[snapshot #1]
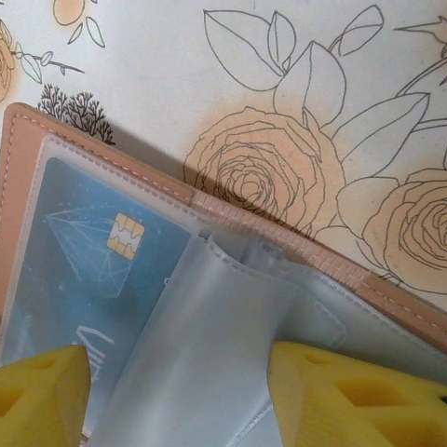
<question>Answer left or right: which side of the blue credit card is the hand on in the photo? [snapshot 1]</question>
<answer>Right</answer>
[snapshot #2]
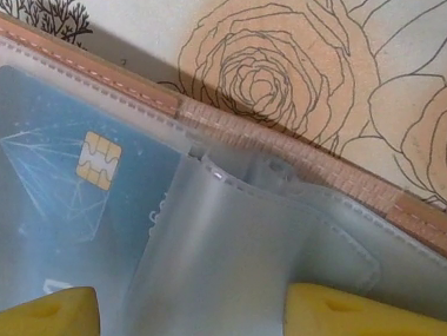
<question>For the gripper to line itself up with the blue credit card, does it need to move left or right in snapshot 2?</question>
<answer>Left</answer>
